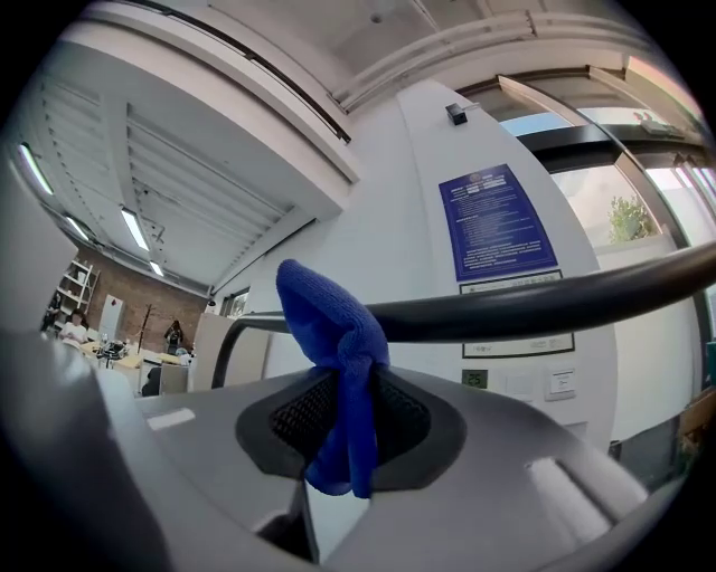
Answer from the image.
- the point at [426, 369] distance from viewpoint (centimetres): 44.1
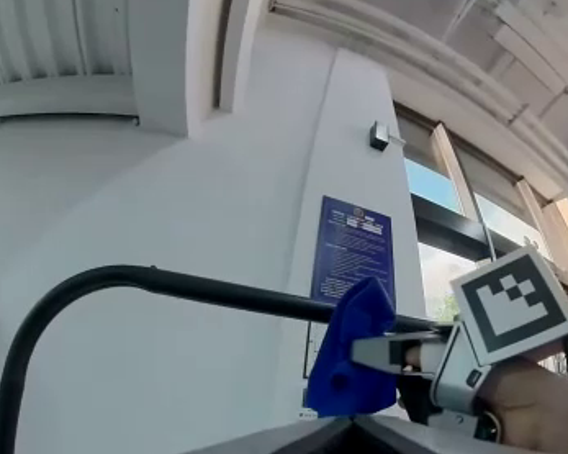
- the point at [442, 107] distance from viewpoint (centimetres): 263.4
